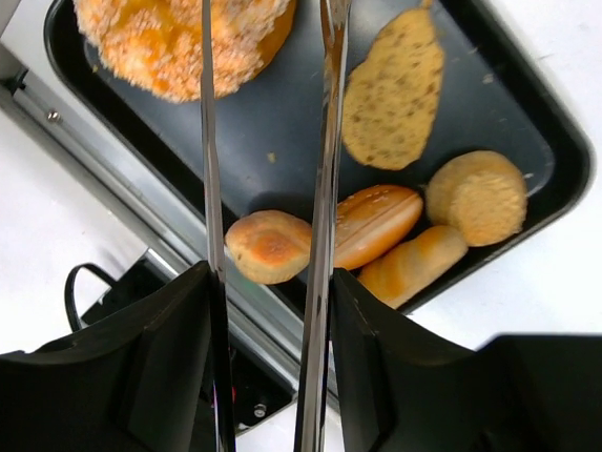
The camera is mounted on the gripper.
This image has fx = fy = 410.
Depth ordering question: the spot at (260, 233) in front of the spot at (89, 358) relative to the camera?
no
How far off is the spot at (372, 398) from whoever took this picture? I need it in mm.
70 mm
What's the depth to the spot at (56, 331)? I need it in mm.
409 mm
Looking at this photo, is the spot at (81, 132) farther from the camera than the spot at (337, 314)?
yes
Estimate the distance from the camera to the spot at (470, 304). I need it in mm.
346 mm
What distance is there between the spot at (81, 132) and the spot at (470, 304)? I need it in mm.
357 mm
